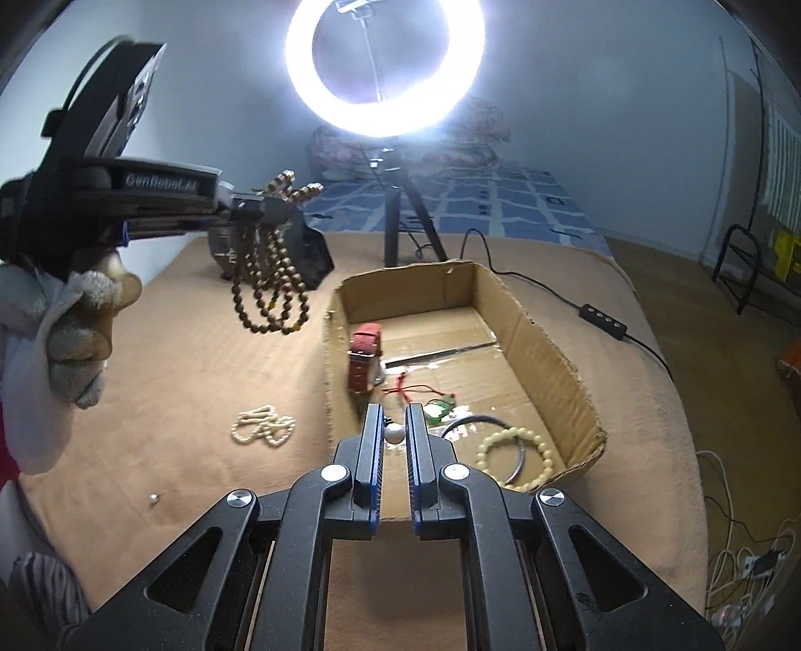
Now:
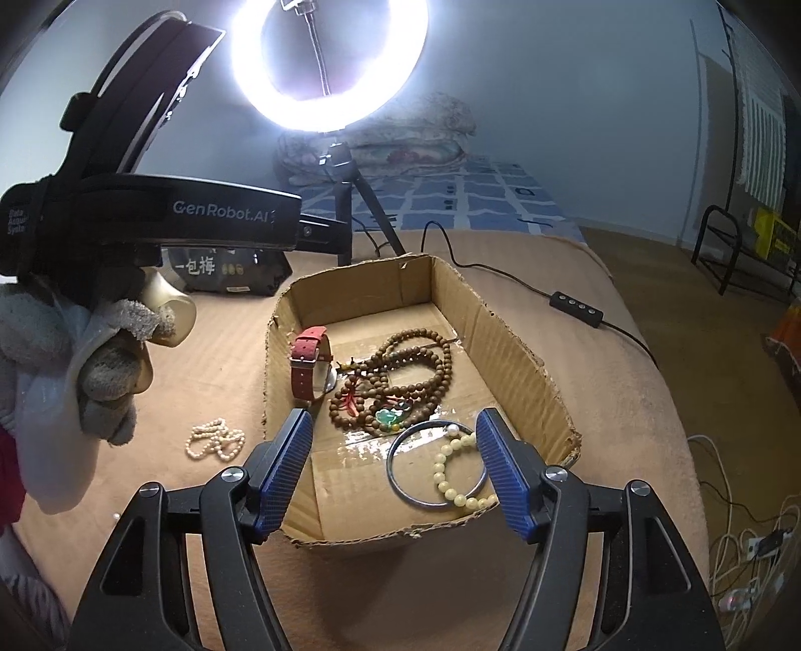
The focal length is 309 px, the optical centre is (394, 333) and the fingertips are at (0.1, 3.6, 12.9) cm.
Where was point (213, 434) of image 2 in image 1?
[262, 420]
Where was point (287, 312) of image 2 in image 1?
[338, 307]
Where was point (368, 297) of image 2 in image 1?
[414, 298]
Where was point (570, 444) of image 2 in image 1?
[598, 440]
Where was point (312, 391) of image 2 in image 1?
[366, 383]
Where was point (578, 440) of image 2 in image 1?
[604, 438]
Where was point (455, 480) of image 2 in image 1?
[495, 468]
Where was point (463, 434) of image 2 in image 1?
[502, 428]
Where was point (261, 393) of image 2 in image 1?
[312, 383]
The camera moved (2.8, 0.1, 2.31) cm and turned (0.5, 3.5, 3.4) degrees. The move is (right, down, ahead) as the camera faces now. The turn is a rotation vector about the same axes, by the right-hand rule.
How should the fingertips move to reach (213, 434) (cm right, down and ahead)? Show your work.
In image 1: (262, 420)
Lens distortion: too large to triangulate
Estimated depth ≈ 23.6 cm
Right of the camera ≈ -16.5 cm
Down from the camera ≈ 9.2 cm
Offset = (right, down, depth) - fingertips = (-16.5, 9.2, 23.6) - (0.1, 3.6, 12.9) = (-16.6, 5.6, 10.7) cm
Between the fingers? no
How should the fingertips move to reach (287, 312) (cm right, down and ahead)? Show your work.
In image 1: (338, 307)
Lens distortion: too large to triangulate
Estimated depth ≈ 29.5 cm
Right of the camera ≈ -10.7 cm
Down from the camera ≈ -2.0 cm
Offset = (right, down, depth) - fingertips = (-10.7, -2.0, 29.5) - (0.1, 3.6, 12.9) = (-10.8, -5.6, 16.6) cm
Between the fingers? no
